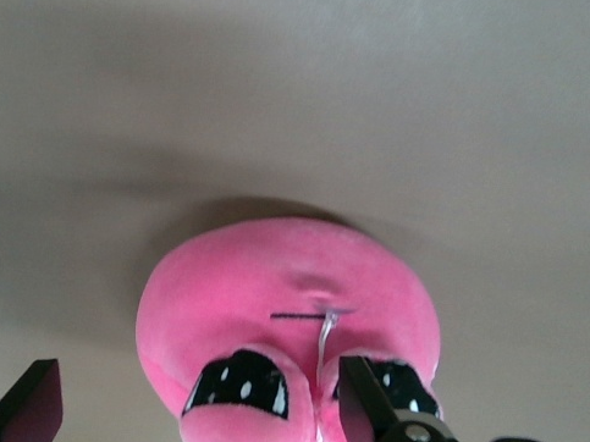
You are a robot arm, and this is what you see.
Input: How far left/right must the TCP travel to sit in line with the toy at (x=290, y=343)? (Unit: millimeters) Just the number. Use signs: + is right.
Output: 40
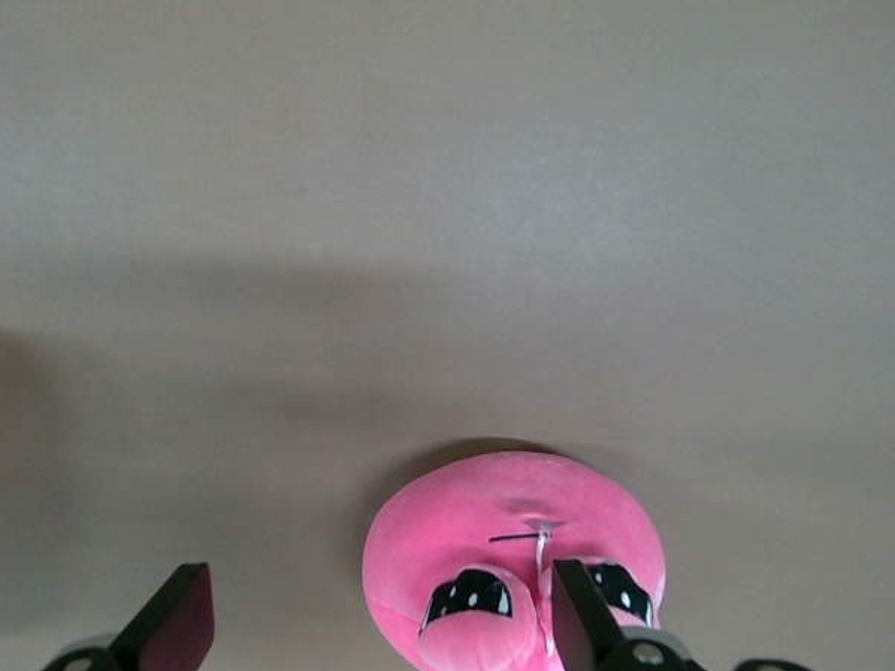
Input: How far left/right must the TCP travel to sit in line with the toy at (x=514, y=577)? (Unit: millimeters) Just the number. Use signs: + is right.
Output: 58
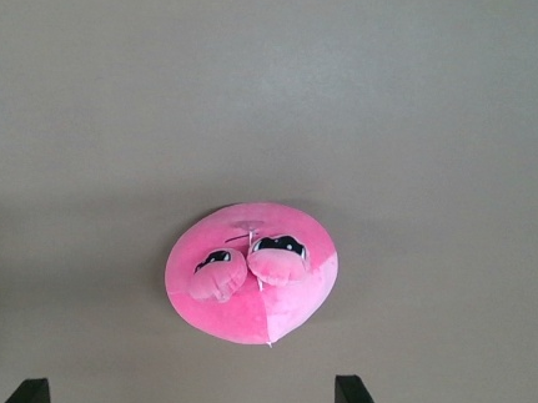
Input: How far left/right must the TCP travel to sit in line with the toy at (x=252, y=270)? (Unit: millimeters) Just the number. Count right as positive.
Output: 38
